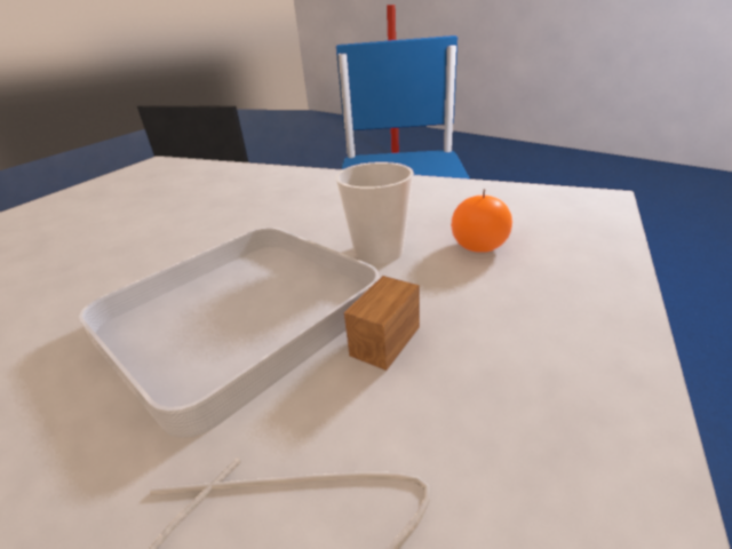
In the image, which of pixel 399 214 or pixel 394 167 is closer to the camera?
pixel 399 214

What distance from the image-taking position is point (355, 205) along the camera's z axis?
433mm

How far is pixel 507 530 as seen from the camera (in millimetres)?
223

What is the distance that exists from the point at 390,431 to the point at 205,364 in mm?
172

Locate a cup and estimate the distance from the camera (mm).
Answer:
[376, 208], 428 mm

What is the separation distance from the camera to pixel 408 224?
22.11 inches

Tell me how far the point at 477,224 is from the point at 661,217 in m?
2.034

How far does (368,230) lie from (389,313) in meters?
0.154

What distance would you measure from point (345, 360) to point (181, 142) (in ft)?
8.630

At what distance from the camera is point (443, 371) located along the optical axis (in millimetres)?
326

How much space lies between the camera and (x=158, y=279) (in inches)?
17.27

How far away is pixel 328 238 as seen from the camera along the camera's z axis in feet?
1.781

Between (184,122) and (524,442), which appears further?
(184,122)

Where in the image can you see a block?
[382, 321]

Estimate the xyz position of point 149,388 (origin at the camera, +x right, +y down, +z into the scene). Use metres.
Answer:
(-0.177, 0.093, 0.329)

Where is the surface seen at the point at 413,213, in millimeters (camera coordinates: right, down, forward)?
(70, -90, 593)

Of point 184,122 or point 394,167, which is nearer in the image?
point 394,167

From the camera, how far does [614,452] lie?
0.845 ft

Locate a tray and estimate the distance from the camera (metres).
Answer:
(224, 324), 0.394 metres

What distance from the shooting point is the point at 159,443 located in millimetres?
287
